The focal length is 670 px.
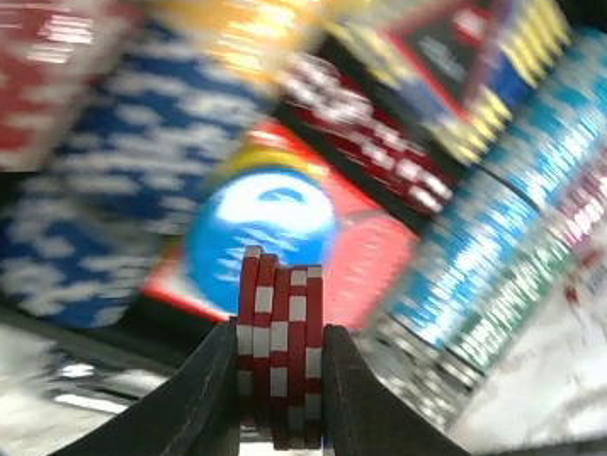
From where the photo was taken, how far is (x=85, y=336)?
0.19m

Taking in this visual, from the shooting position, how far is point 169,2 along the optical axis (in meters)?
0.16

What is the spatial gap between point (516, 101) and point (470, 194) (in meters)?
0.04

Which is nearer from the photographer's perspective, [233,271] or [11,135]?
[11,135]

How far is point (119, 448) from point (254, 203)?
0.12 meters

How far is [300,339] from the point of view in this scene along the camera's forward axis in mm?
126

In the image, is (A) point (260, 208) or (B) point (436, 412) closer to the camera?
(A) point (260, 208)

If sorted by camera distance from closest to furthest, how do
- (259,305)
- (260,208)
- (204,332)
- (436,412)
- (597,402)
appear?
1. (259,305)
2. (260,208)
3. (204,332)
4. (436,412)
5. (597,402)

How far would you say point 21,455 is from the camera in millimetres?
242

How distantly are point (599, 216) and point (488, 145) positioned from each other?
6.8cm

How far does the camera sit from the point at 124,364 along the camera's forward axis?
0.665ft

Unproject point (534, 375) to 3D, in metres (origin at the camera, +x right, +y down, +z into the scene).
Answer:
(0.154, 0.098, 0.437)

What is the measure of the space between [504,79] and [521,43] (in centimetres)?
1.4

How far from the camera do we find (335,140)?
0.22m

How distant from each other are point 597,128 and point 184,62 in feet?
0.57

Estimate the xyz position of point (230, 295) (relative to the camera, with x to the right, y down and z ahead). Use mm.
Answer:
(-23, 21, 207)

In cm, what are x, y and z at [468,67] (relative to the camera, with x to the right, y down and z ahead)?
(5.4, -5.3, 22.1)

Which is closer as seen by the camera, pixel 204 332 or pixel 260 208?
pixel 260 208

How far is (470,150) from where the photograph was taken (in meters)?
0.26

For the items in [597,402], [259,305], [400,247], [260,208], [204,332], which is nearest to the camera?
[259,305]

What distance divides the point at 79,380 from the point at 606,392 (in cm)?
43.5

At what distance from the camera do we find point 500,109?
0.834 ft

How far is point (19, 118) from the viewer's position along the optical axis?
0.14 meters
